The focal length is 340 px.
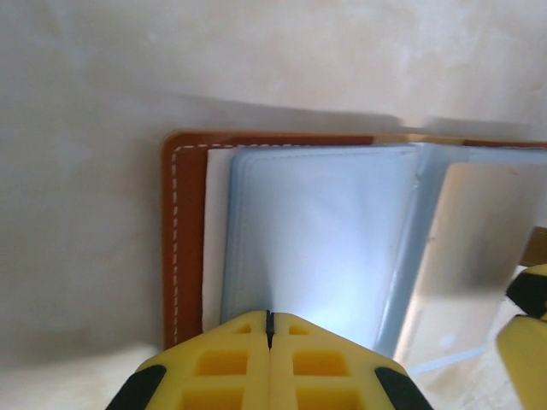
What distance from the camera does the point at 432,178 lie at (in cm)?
10.8

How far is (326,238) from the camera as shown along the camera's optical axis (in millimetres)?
95

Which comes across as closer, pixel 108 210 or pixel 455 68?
pixel 108 210

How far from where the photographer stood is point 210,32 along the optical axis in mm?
72

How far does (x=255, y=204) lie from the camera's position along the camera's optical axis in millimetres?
82

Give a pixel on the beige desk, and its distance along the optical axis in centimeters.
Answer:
(85, 128), 6.8 centimeters

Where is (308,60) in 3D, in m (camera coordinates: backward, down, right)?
(-0.085, -0.037, 0.010)

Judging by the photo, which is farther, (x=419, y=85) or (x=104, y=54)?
(x=419, y=85)

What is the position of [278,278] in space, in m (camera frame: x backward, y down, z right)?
(-0.092, 0.019, 0.003)

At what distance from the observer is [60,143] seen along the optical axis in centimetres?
6.7

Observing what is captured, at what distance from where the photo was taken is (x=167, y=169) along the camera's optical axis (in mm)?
75

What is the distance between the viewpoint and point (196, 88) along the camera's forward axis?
0.246 feet

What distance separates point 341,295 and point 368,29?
7.7 cm

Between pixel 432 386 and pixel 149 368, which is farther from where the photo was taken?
pixel 432 386

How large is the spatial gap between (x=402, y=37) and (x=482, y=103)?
4.8 centimetres

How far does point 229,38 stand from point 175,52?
13mm

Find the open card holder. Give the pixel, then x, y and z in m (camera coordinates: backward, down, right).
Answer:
(308, 231), at (-0.091, 0.006, 0.011)

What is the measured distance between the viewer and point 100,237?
3.03 inches

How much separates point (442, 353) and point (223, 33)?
0.148 m
